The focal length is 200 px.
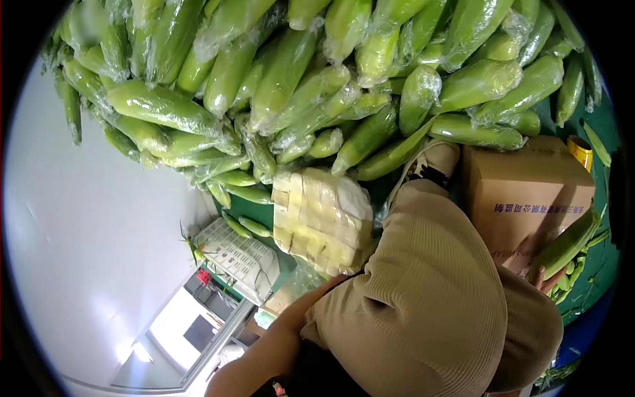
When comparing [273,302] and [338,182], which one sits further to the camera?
[273,302]

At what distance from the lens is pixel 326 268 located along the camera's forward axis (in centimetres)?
56.9

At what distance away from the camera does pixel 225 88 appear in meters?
0.254

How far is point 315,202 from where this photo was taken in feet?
1.759

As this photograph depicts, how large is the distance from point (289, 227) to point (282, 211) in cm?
5.5

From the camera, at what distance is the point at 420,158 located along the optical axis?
0.403m

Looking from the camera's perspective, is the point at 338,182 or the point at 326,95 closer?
the point at 326,95

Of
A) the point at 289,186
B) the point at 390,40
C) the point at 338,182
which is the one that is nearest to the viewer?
the point at 390,40

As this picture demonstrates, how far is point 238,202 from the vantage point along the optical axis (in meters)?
1.090

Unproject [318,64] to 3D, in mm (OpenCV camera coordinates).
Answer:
(5, -205, 263)

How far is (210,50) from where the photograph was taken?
16.0cm

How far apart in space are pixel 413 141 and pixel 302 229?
389 millimetres

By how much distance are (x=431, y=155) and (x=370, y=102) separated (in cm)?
17.8

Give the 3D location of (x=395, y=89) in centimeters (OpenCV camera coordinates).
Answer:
(14.5, -19.6, 30.7)

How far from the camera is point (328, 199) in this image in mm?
511

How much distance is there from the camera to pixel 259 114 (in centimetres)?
27.6

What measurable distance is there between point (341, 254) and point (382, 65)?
45.5 centimetres

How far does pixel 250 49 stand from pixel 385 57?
0.183m

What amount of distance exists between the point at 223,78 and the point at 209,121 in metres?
0.079

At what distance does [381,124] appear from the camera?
1.211 ft

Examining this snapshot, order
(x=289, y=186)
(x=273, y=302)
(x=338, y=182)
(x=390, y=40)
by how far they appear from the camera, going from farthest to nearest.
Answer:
(x=273, y=302) → (x=289, y=186) → (x=338, y=182) → (x=390, y=40)

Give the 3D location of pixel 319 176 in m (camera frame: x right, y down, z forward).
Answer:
(0.011, -0.054, 0.494)

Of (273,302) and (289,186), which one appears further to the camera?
(273,302)
